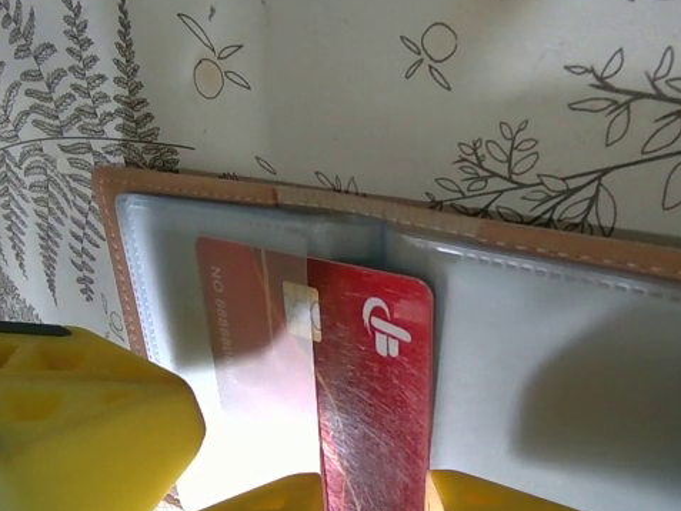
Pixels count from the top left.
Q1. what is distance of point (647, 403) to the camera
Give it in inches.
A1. 3.1

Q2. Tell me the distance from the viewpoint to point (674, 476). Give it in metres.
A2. 0.079

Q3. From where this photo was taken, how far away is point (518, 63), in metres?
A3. 0.079

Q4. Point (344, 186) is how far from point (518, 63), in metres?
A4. 0.038

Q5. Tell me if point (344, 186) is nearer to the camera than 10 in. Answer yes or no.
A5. yes

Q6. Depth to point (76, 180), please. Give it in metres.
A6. 0.159

